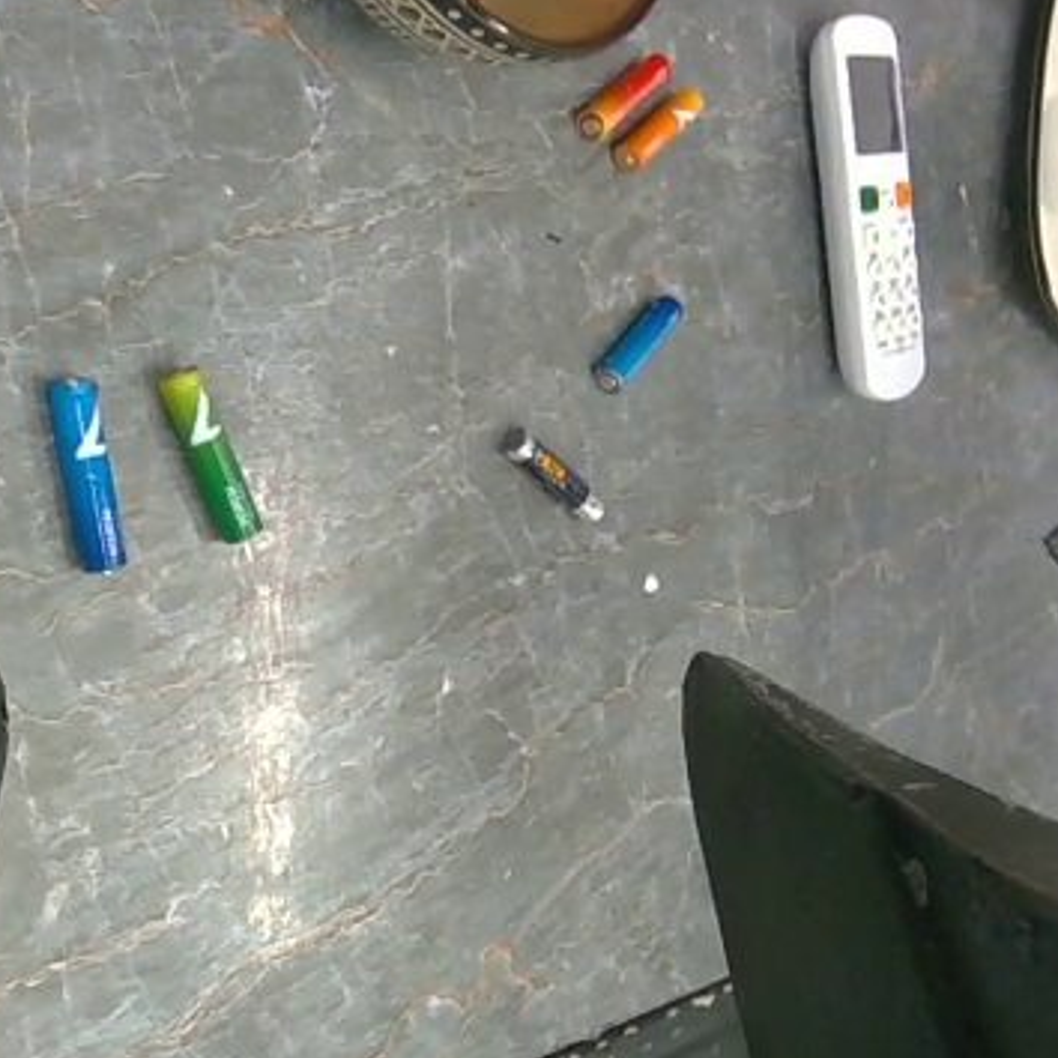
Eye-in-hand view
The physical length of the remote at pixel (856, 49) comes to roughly 14.5 centimeters.
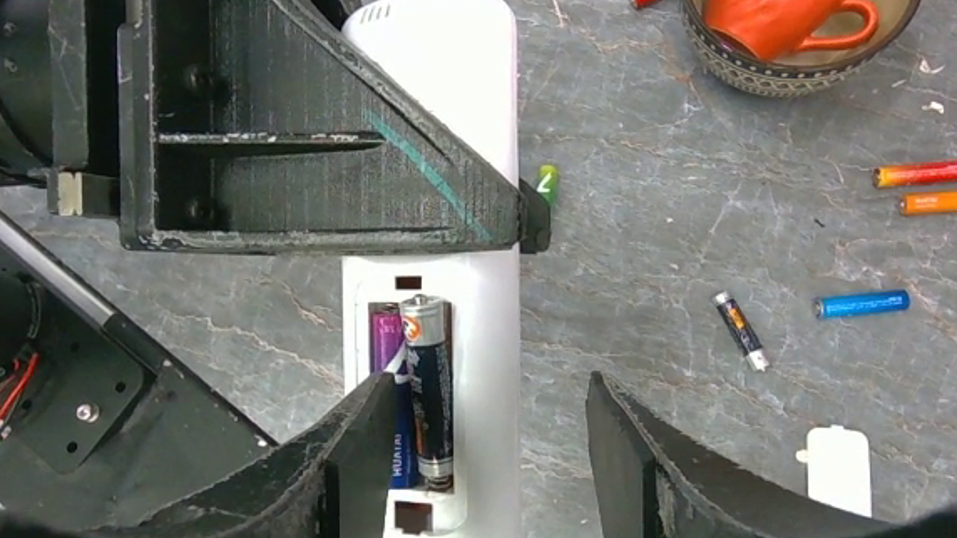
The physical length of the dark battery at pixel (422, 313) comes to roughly 4.6 centimeters.
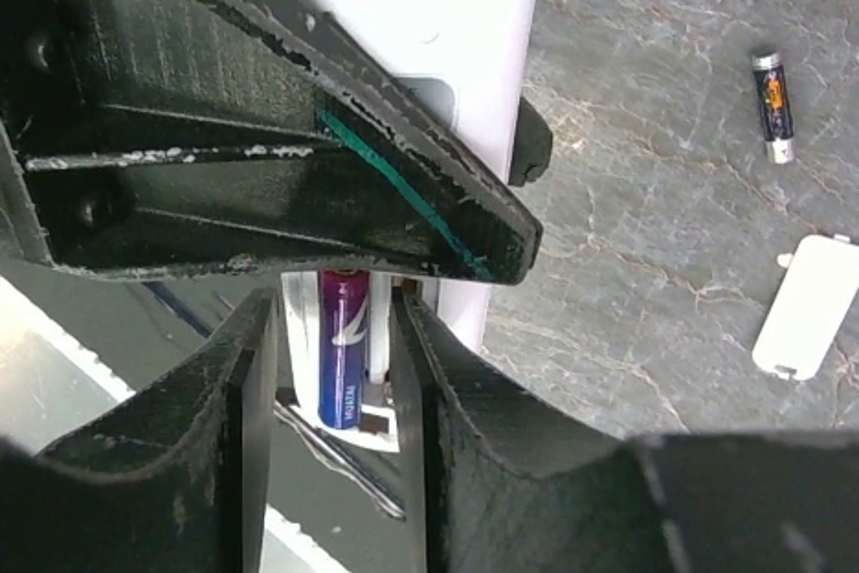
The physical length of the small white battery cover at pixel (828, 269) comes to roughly 6.3 centimeters.
